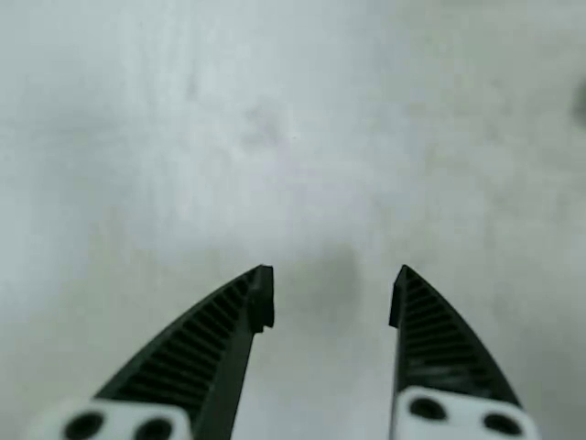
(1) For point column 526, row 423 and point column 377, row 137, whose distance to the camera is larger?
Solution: point column 377, row 137
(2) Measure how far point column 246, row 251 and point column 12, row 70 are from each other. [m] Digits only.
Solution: 0.147
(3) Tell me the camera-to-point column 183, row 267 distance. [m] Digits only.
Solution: 0.162
